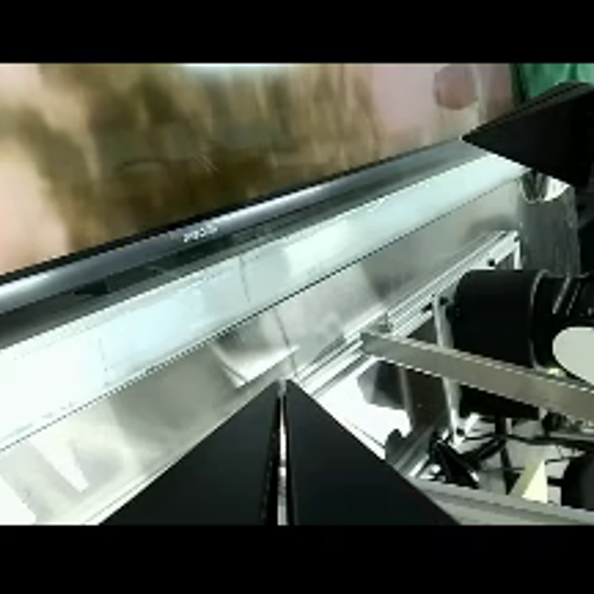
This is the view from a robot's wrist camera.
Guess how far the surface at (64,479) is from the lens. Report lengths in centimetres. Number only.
31.0
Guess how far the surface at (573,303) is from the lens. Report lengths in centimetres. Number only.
57.7
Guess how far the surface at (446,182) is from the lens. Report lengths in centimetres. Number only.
66.1
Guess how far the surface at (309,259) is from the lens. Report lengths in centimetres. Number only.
46.8
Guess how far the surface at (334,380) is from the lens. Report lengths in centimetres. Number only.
47.0
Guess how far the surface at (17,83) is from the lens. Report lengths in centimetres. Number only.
31.0
